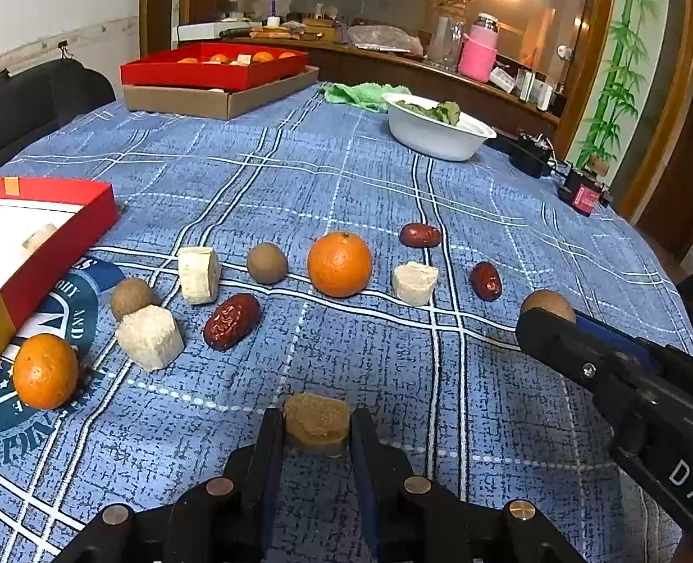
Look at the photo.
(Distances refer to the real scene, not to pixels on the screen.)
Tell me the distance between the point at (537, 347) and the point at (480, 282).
9.4 centimetres
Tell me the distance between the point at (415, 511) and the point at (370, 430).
3.7 centimetres
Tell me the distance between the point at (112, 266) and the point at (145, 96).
37.5 centimetres
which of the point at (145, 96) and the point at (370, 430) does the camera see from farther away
the point at (145, 96)
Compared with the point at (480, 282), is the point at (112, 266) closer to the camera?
yes
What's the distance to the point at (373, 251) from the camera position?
22.0 centimetres
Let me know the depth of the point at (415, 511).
6.6 centimetres
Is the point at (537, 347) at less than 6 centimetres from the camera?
no
